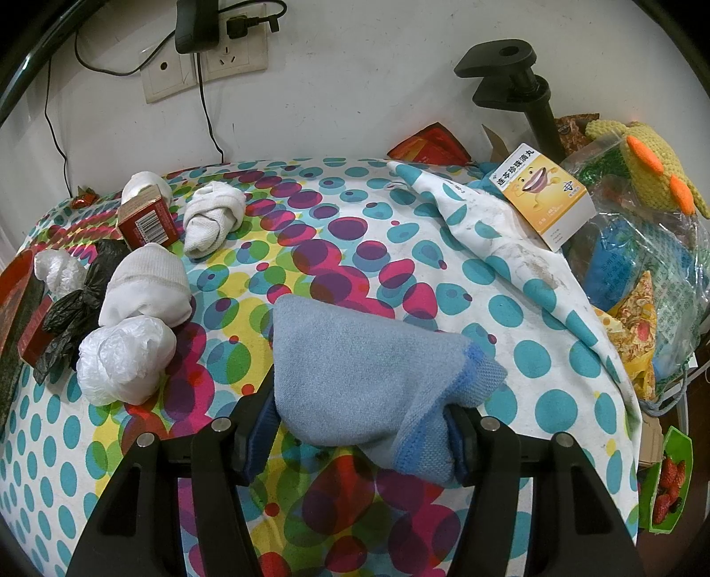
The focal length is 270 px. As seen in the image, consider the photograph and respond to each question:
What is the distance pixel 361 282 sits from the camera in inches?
6.36

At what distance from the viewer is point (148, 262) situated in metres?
0.115

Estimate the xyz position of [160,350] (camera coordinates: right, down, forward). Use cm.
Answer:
(-8.4, 2.2, 9.6)

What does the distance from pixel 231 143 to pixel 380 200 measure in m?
0.205

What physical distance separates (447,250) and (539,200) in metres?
0.080

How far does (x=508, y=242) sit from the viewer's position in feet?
0.493

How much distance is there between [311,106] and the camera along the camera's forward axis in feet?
0.773

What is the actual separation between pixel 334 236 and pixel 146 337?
137mm

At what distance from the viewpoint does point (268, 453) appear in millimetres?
78

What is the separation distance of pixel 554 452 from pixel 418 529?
60 mm

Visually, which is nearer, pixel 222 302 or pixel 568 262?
pixel 222 302

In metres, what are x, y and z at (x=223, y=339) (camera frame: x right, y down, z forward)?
(-0.071, 0.021, 0.136)

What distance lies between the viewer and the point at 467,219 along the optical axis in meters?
0.170

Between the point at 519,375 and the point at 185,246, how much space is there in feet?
0.736

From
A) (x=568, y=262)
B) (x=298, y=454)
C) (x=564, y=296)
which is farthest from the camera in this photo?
(x=568, y=262)

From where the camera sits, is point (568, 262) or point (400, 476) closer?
point (400, 476)

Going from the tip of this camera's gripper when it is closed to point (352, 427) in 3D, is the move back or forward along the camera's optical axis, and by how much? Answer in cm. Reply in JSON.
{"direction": "back", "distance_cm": 4.4}

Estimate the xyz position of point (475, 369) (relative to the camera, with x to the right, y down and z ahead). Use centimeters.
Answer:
(4.3, 2.4, 8.7)

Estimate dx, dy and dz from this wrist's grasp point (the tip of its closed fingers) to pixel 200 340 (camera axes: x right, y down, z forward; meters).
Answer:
(-0.087, -0.014, 0.006)

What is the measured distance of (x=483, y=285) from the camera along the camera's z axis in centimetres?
16.1

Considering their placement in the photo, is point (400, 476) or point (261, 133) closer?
point (400, 476)

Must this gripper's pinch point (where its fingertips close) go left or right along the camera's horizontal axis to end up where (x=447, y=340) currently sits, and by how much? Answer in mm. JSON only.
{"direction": "right", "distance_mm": 33}

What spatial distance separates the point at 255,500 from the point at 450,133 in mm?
335

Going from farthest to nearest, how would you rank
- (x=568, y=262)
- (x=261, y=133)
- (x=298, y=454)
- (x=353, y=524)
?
(x=261, y=133)
(x=568, y=262)
(x=298, y=454)
(x=353, y=524)

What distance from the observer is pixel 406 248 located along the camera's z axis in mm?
175

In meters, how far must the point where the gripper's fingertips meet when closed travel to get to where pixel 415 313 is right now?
0.044

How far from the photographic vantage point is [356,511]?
0.276 feet
